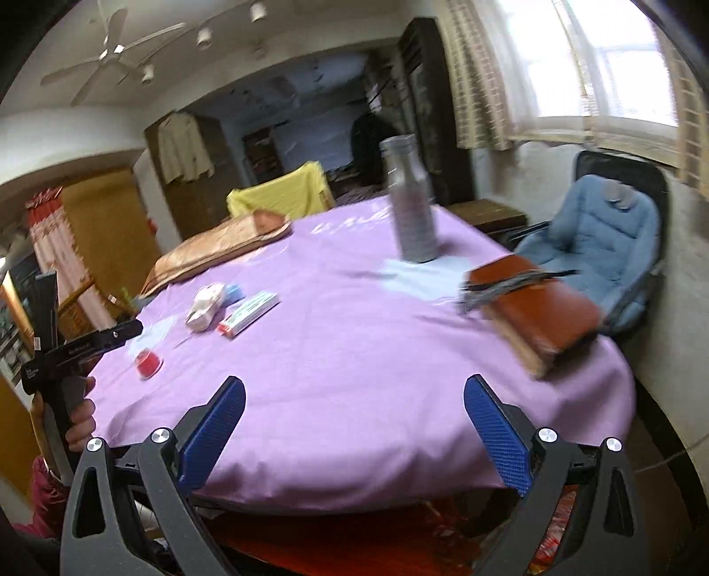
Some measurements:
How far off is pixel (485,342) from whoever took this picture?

0.252 meters.

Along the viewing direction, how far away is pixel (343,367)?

0.284 meters.

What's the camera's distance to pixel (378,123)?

2.217 meters.

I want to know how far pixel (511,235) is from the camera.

0.844 meters.

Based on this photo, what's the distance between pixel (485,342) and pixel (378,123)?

2.637 meters.

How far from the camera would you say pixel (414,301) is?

0.352 meters.

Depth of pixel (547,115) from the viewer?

0.869 meters.

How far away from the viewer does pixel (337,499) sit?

0.180 meters.

